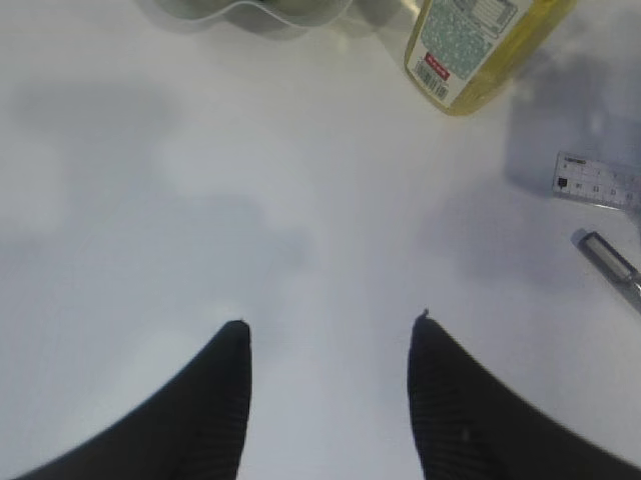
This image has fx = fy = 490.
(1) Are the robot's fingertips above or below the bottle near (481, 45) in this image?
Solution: Below
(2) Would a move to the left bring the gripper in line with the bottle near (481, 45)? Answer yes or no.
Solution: No
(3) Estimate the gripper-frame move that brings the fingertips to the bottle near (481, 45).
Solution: 2.9 inches right, then 2.7 inches up, then 5.9 inches forward
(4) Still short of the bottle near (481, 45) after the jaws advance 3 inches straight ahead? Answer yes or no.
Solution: Yes
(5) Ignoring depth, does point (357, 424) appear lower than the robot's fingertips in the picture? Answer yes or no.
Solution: Yes
